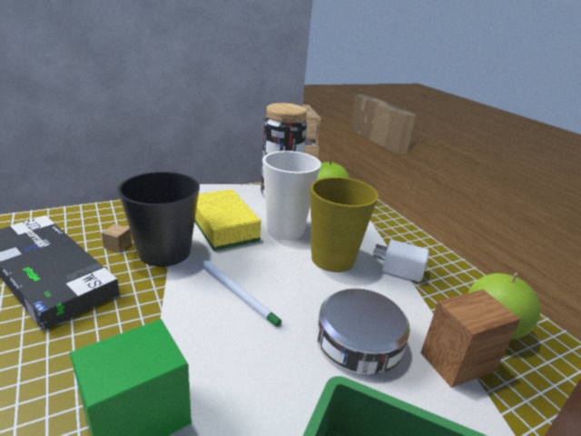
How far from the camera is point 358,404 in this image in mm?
290

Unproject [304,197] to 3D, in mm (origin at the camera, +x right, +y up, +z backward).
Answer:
(18, 26, -516)

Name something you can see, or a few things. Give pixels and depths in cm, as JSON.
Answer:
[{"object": "pen", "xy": [242, 293], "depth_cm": 43.3}, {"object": "cup", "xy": [161, 222], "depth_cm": 43.5}, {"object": "block", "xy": [468, 336], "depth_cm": 33.2}]

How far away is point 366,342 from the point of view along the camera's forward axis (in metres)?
0.350

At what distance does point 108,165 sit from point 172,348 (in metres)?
0.578

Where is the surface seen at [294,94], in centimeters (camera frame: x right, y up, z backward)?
(0.9, 26.4, -87.3)

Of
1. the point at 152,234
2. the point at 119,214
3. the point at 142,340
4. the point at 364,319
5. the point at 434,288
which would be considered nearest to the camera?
the point at 142,340

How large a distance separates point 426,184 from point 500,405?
98.64 inches

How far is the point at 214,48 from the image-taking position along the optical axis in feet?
2.473

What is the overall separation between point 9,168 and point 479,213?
7.666 ft

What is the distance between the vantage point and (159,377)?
266mm

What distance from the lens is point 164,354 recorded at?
0.923ft

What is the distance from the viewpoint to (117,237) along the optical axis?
1.576 ft

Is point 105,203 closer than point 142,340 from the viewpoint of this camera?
No

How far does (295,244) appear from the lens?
1.774 ft

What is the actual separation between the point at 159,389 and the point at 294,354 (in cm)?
14.0

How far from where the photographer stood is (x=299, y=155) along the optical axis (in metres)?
0.552
